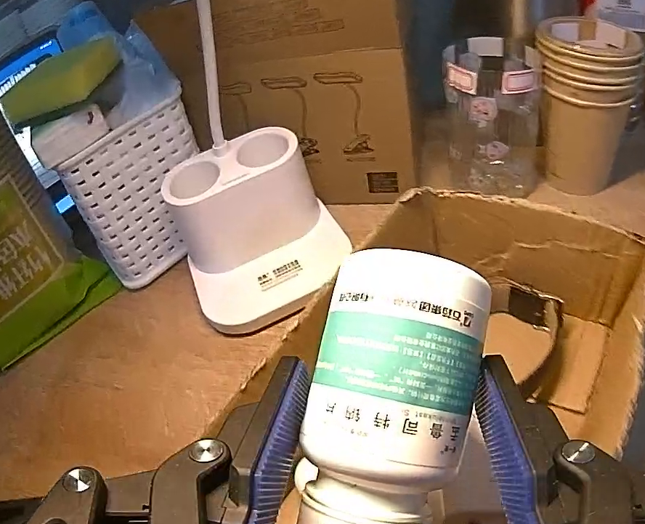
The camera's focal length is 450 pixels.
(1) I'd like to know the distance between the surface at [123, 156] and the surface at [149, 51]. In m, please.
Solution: Around 0.078 metres, point to point.
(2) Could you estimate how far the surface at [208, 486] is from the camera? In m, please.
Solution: Depth: 0.077 metres.
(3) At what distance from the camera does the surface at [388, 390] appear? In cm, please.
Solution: Close to 9.5 centimetres.
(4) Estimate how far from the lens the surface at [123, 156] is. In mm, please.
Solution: About 260 millimetres from the camera.
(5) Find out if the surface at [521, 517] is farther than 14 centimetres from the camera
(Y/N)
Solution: N
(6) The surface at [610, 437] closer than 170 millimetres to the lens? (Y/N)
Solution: Y
